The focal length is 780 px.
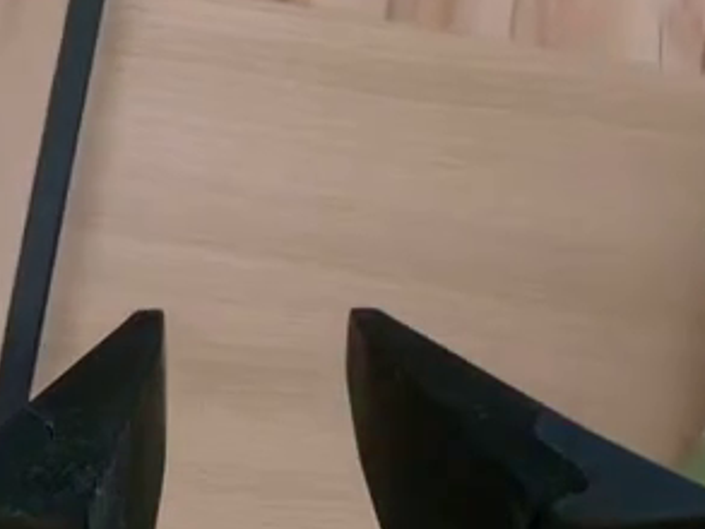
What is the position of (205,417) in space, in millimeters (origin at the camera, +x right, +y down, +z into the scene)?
(-50, 51, 262)

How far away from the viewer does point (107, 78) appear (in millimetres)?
259

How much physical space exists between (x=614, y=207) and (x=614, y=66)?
53mm

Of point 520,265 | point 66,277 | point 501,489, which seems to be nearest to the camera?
point 501,489

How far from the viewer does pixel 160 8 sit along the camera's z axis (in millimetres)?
266

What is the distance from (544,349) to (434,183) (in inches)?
2.73

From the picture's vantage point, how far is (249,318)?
0.879 ft

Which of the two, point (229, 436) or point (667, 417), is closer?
point (229, 436)

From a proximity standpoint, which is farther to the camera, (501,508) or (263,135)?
(263,135)

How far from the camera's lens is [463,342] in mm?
287

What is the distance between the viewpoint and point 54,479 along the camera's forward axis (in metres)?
0.059

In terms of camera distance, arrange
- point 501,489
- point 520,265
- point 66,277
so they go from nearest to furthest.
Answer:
point 501,489 → point 66,277 → point 520,265

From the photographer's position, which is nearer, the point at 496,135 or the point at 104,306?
the point at 104,306

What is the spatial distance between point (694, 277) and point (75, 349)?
22.1cm

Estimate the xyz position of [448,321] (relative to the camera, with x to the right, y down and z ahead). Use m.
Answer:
(0.031, 0.019, 0.286)

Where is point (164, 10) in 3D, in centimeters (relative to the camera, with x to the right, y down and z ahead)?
(-6.6, -9.0, 26.6)

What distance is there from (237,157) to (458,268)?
0.285 ft

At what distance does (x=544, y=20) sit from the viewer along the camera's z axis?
1.530ft

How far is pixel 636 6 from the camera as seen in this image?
481mm

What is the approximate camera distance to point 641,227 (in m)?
0.306

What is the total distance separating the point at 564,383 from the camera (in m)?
0.295

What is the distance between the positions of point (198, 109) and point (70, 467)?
0.723ft

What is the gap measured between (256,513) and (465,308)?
0.329 ft
